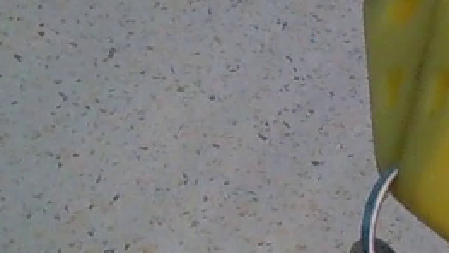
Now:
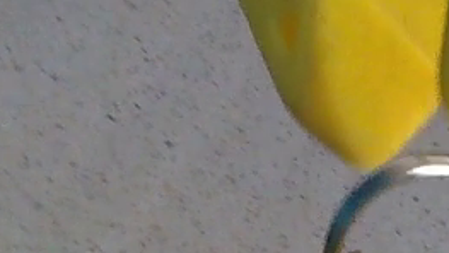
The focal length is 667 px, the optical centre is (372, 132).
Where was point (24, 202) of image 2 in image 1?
[183, 219]
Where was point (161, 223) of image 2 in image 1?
[306, 242]
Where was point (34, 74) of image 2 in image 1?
[195, 94]
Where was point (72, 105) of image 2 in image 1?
[227, 124]
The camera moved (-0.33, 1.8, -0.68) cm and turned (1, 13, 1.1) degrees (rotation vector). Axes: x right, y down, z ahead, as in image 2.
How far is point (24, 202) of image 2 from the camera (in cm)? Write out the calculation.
Same point in image 1: (183, 219)
Lens distortion: small
With the camera's turn undone = (183, 219) rotated by (-1, -13, -1.1) degrees = (6, 246)
Disparity in y = 246 - 202 = 44 px
Pixels from centre = 246 - 132 = 114 px
Depth = (focal length * move down - pixels from centre * move ahead) / disparity = (667 * 1.8 - 114 * (-0.68)) / 44 = (1200.6 - (-77.52)) / 44 = 1278.12 / 44 = 29.0 cm
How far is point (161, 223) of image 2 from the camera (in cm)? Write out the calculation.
Same point in image 1: (306, 242)
Lens distortion: small
With the camera's turn undone = (306, 242) rotated by (-1, -13, -1.1) degrees = (149, 263)
Disparity in y = 263 - 223 = 40 px
Pixels from centre = 263 - 132 = 131 px
Depth = (focal length * move down - pixels from centre * move ahead) / disparity = (667 * 1.8 - 131 * (-0.68)) / 40 = (1200.6 - (-89.08)) / 40 = 1289.68 / 40 = 32.2 cm
